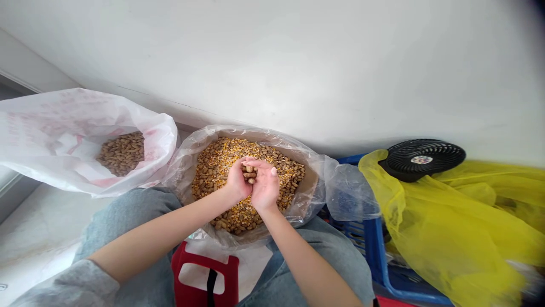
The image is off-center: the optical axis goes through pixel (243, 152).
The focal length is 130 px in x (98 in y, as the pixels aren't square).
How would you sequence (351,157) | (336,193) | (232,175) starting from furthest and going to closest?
(351,157) → (336,193) → (232,175)

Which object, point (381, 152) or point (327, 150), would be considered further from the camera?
point (327, 150)

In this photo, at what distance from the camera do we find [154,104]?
0.519 meters

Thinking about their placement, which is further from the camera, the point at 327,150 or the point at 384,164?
the point at 327,150

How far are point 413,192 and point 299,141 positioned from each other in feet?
1.197

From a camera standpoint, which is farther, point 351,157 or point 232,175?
point 351,157

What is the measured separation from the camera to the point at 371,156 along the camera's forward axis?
1.317 ft

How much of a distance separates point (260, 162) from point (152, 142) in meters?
0.446

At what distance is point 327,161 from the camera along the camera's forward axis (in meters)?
0.419

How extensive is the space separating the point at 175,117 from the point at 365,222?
80.6 centimetres

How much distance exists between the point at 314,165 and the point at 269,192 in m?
0.337

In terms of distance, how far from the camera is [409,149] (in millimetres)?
387

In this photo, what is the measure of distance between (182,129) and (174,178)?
0.418 m

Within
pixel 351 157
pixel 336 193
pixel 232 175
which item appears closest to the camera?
pixel 232 175

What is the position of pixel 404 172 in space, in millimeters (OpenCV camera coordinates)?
(494, 83, 411)

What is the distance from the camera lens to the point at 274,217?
0.738 ft

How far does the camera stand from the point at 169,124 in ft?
1.424

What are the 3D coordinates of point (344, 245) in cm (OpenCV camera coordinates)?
(19.9, 24.3, 26.4)

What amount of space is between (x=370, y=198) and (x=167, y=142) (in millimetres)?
612

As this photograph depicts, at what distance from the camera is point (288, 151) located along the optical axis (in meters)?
0.557

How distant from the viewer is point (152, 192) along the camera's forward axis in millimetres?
259

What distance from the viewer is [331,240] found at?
281 millimetres

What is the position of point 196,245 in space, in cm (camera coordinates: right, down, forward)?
(-20.3, 54.3, 58.6)
